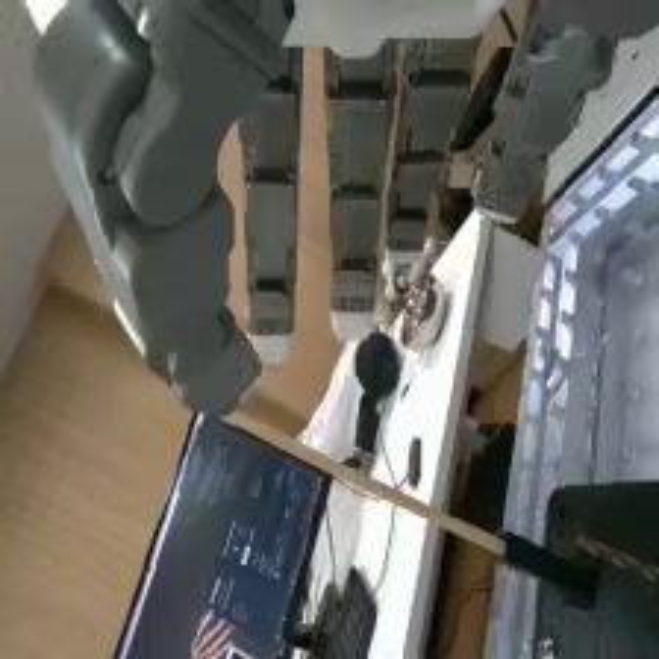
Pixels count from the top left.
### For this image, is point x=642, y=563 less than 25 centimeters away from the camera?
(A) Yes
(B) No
(A)

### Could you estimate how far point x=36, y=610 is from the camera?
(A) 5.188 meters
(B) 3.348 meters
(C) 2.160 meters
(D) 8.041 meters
(C)

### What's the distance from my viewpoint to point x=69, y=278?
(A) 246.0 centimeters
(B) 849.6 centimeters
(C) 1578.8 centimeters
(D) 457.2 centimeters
(A)

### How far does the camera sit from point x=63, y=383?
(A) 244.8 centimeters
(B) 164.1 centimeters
(A)

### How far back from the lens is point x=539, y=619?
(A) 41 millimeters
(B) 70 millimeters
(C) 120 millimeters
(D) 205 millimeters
(D)

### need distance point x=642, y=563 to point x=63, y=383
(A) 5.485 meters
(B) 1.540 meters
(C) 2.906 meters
(C)

